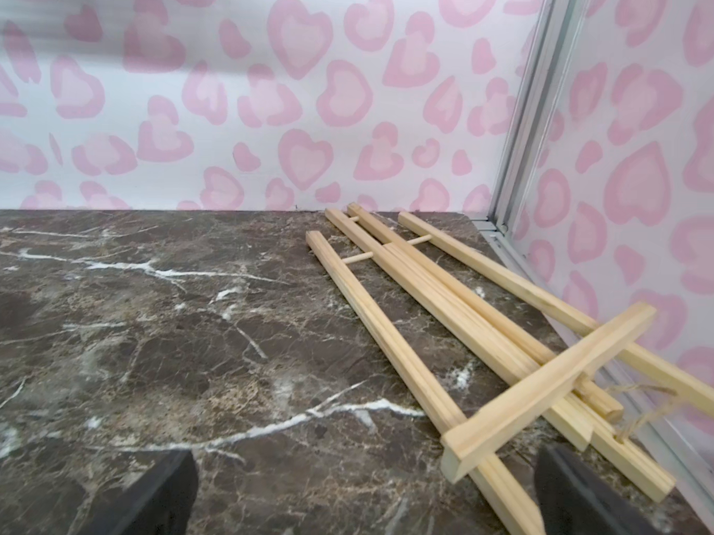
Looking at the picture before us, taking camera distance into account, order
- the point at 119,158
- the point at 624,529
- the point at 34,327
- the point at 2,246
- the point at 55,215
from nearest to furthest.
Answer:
1. the point at 624,529
2. the point at 34,327
3. the point at 2,246
4. the point at 55,215
5. the point at 119,158

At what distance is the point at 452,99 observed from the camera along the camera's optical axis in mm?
461

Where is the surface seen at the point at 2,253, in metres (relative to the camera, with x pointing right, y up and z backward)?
(-0.359, 0.014, -0.357)

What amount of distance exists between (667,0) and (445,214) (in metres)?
0.279

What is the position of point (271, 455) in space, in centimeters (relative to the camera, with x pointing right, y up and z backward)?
(-5.1, -10.4, -20.7)

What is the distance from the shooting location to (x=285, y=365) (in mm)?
261

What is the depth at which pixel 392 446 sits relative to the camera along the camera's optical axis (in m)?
0.216

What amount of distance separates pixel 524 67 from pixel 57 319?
563mm

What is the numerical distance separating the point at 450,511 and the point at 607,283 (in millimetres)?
302

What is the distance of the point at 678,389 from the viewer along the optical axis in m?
0.244

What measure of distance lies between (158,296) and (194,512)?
0.189 meters

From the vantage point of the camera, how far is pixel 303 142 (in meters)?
0.467

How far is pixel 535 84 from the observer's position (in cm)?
44.0

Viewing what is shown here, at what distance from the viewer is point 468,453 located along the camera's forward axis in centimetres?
17.1

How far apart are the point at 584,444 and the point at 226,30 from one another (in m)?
0.489

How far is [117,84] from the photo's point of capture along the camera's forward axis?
414mm

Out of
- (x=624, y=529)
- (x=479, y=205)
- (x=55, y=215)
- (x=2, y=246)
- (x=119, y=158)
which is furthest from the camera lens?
(x=479, y=205)

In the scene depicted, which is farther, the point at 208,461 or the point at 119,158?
the point at 119,158

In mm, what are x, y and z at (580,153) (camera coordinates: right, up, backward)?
(260, 124, -405)

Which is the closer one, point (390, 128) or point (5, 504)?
point (5, 504)

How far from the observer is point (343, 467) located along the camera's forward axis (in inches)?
8.02

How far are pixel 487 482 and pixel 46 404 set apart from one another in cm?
27.3

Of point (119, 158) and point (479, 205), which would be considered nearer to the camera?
point (119, 158)
